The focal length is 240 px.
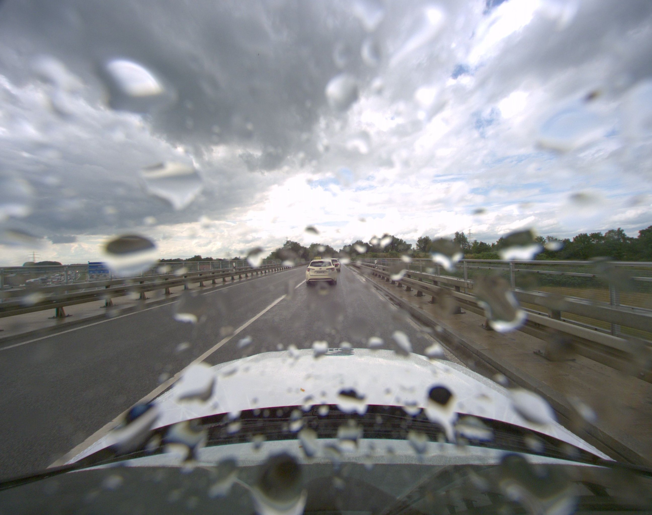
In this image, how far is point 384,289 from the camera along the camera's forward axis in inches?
424

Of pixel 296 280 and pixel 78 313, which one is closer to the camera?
pixel 78 313

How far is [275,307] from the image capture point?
7.50 metres

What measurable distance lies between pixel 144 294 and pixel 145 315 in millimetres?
2992

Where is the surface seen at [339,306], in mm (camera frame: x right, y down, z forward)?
(269, 1540, 7507)

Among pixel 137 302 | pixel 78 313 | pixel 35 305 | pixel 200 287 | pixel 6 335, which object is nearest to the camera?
pixel 6 335

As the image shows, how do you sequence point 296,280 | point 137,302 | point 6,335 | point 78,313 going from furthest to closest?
point 296,280, point 137,302, point 78,313, point 6,335

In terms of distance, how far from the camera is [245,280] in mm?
17199

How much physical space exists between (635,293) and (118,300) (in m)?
109

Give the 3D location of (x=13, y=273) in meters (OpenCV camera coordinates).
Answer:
(-10.27, 0.57, 7.90)

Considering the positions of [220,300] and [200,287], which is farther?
[200,287]

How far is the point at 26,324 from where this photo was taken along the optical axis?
5721 millimetres

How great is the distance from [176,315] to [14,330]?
2.90 metres

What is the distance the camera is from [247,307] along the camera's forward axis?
302 inches

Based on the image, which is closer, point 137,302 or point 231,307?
point 231,307

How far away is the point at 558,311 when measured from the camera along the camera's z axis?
3348 millimetres

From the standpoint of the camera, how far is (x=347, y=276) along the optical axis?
18.9 meters

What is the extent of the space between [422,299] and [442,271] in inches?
72.8

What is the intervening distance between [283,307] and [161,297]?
5472 millimetres

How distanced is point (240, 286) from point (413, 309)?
32.2 feet

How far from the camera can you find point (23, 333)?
16.4 ft

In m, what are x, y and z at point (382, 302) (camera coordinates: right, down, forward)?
(1.76, 1.52, 8.18)

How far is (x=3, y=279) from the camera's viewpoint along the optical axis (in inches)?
301
